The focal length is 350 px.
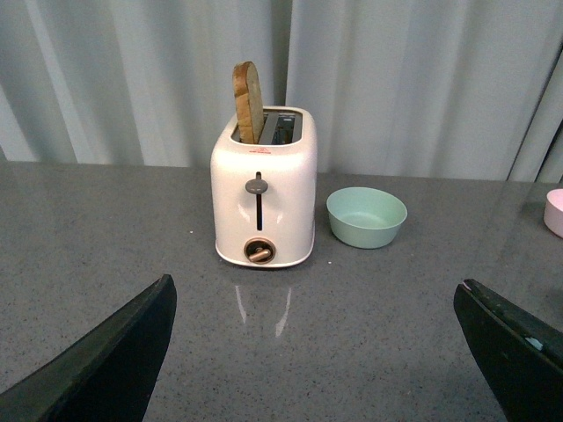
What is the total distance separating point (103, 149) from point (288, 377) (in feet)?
2.048

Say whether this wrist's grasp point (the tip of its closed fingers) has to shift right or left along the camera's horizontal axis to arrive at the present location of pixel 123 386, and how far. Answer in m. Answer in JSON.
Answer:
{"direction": "left", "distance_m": 0.043}

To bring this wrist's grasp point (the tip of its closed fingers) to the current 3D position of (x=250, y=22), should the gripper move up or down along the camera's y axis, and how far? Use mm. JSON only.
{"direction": "up", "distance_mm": 334}

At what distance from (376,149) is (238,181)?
40.4 cm

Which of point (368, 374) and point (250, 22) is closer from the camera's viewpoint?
point (368, 374)

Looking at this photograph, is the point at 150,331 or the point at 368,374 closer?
the point at 150,331

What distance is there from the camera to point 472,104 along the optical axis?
0.643 m

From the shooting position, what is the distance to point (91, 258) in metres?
0.488

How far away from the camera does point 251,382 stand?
1.095ft

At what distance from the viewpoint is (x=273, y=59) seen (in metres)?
0.612

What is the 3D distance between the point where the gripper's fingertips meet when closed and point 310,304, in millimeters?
332

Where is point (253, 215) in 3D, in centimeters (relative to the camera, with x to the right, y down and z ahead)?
(-3.2, 0.0, 41.0)

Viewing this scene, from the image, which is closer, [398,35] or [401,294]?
[401,294]

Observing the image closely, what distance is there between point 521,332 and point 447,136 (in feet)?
2.266

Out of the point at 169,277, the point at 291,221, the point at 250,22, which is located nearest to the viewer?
the point at 169,277

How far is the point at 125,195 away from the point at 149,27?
0.293 meters

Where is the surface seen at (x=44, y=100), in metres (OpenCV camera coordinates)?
(-0.470, -0.229, 0.690)

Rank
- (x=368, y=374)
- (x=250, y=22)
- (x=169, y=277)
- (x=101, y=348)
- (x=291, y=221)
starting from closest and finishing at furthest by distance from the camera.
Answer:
(x=101, y=348), (x=169, y=277), (x=368, y=374), (x=291, y=221), (x=250, y=22)

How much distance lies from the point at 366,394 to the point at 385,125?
49.9cm

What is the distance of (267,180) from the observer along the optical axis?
0.385 meters

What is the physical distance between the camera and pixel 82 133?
2.281 ft

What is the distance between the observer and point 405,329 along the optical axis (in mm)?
392

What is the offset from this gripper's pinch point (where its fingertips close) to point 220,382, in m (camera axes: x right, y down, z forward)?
(-0.067, 0.138, 0.231)

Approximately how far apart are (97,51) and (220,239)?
457 millimetres

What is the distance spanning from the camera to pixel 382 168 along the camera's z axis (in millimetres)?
726

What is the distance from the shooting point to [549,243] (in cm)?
53.9

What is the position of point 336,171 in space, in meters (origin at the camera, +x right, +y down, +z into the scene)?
(0.117, -0.094, 0.744)
